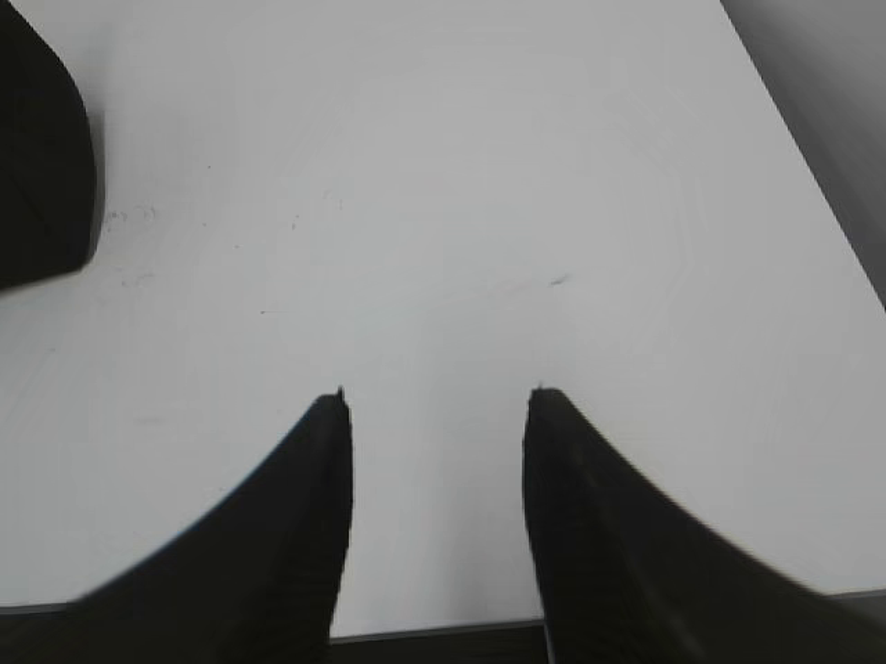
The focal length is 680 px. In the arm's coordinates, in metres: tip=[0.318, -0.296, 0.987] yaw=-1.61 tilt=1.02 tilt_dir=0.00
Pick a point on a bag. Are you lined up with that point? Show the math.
Bag: at (42, 154)
Spot straight below the gripper: (461, 635)
Offset right in the picture ≈ -0.230 m
Offset up in the picture ≈ 0.246 m
Picture right, in the arm's axes = (cos(yaw), sin(yaw)) = (cos(-1.61), sin(-1.61)) = (-0.039, -0.999)
Picture up, in the arm's axes = (-sin(yaw), cos(yaw)) = (0.999, -0.039)
Move = offset right × picture right + offset up × picture up = -0.230 × (-0.039, -0.999) + 0.246 × (0.999, -0.039) = (0.255, 0.220) m
New position = tip + move = (0.318, -0.296) + (0.255, 0.220) = (0.573, -0.076) m
Distance to move = √(0.255² + 0.220²) = 0.337 m
Lined up (within 0.02 m)? 0.337 ≥ 0.02, so no
